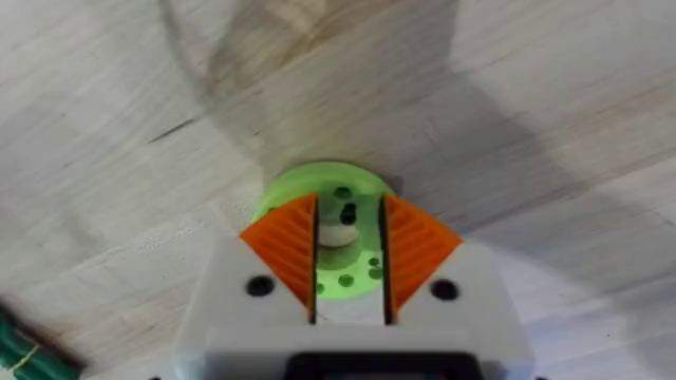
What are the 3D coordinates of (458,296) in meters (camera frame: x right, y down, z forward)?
(0.035, 0.034, 0.117)

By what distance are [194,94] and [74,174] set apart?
93 mm

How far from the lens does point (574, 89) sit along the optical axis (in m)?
0.189

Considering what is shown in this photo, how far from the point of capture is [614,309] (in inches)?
10.33

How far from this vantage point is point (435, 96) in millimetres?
193

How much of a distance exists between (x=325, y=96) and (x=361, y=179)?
1.91 inches

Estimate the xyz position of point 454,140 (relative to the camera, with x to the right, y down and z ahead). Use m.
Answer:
(0.059, -0.023, 0.204)

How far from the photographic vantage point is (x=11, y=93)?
7.86 inches

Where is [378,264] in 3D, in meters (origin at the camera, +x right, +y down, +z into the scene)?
(0.021, 0.047, 0.224)

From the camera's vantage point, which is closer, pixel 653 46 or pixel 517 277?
pixel 653 46

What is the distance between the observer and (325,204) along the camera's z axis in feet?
0.703

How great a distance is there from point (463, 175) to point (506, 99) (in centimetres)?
4.6

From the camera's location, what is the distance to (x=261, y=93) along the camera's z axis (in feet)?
0.640

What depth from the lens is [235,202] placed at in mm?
228

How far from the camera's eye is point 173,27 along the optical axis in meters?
0.181

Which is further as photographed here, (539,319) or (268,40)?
(539,319)

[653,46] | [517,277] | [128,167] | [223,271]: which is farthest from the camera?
[517,277]

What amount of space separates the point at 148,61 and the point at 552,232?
0.242 metres

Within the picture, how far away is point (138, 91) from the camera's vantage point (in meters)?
0.197

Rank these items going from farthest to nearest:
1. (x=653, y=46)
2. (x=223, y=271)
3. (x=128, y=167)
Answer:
(x=128, y=167), (x=653, y=46), (x=223, y=271)

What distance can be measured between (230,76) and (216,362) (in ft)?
0.451

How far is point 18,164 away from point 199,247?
0.110 m

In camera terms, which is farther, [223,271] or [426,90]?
[426,90]
